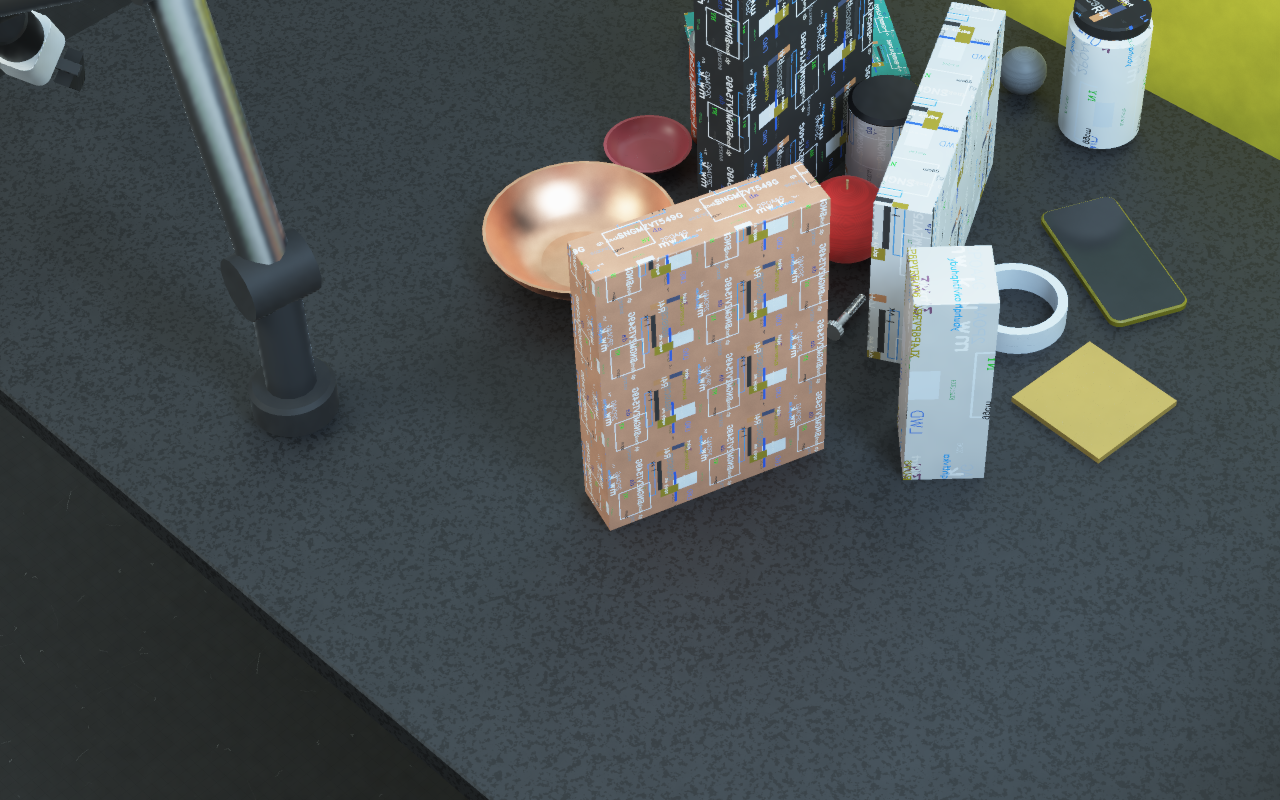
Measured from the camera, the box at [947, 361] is 2.07 metres away.
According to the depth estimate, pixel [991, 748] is 1.98 metres from the camera.
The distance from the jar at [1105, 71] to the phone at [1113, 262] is 0.19 metres.
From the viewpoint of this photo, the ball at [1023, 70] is 2.49 metres away.
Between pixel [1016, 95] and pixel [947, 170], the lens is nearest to pixel [947, 170].
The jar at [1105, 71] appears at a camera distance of 2.39 metres.
